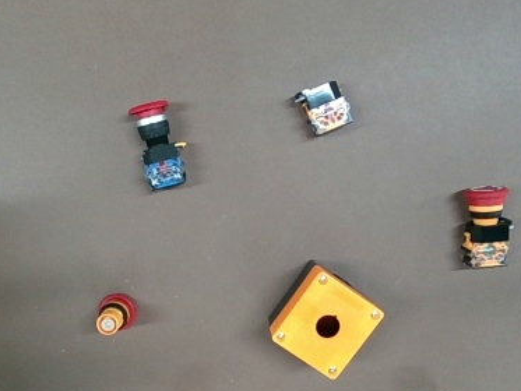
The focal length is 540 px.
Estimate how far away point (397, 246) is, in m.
0.533
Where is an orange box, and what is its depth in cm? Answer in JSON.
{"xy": [323, 320], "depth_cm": 49.5}
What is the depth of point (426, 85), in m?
0.503
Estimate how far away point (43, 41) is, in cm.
50.3
